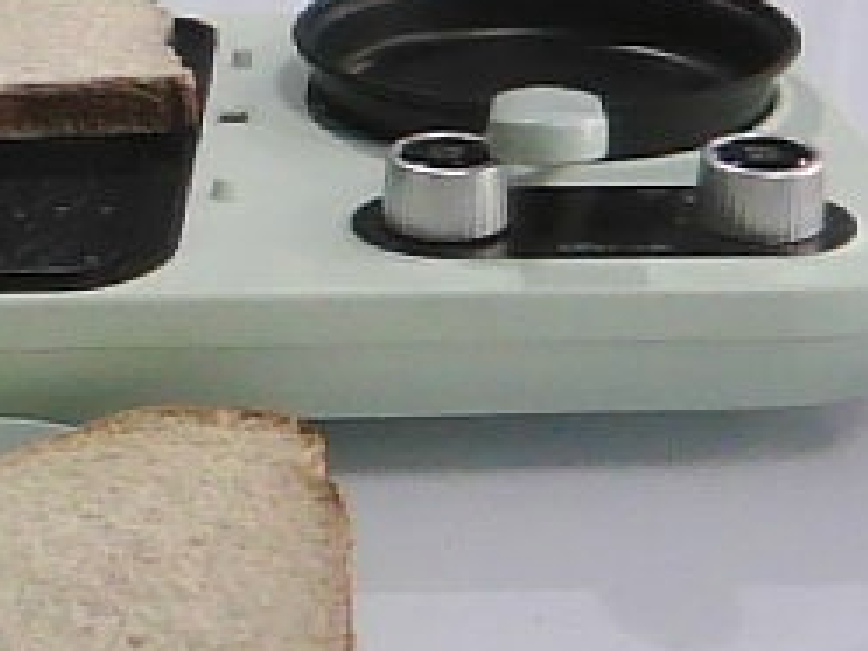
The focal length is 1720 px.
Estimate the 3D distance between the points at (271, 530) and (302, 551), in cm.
1.2
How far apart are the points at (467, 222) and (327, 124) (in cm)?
11.1
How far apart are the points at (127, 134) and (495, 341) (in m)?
0.159
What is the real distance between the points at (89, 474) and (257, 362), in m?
0.052
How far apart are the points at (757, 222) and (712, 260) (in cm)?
1.5
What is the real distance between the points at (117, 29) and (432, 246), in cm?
19.4
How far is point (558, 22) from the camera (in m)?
0.639
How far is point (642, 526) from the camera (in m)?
0.438
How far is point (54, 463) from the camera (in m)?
0.408
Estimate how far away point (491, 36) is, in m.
0.640
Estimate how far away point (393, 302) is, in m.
0.427
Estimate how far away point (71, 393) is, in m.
0.432
